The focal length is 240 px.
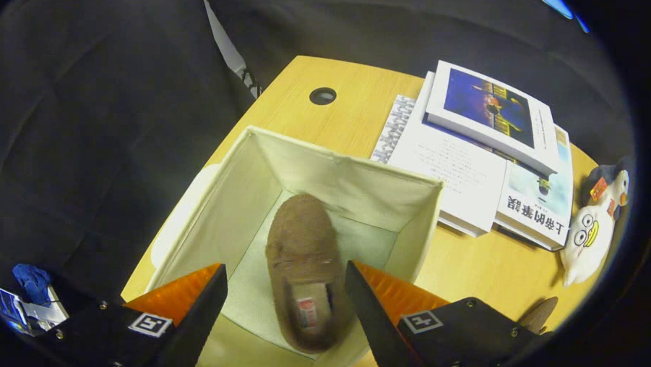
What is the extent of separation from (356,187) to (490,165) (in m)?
0.205

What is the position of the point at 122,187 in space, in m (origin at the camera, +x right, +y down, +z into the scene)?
(-0.674, 0.023, 0.582)

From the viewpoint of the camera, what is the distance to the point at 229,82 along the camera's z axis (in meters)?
0.759

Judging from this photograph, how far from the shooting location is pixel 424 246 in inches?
6.32

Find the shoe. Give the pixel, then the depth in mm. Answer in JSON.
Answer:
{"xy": [299, 230], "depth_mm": 255}

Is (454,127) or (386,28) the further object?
(386,28)

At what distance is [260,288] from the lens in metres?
0.302

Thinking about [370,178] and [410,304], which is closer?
[410,304]

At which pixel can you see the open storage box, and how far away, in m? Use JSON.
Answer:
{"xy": [224, 208], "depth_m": 0.237}

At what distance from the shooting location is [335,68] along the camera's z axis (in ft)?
1.702

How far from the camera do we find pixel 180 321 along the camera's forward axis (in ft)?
0.221

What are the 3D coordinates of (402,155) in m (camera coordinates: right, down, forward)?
(0.103, -0.040, 0.299)

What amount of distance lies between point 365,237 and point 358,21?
522 millimetres

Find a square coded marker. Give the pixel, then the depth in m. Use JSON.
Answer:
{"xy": [149, 323], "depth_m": 0.053}

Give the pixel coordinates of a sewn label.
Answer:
(308, 313)

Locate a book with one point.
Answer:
[537, 208]

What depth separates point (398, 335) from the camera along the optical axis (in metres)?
0.070

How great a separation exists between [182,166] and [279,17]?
0.687 m

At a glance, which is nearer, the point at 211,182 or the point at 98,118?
the point at 211,182

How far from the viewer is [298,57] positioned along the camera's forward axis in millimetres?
571

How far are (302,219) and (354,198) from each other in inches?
2.51

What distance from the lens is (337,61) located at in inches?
21.01
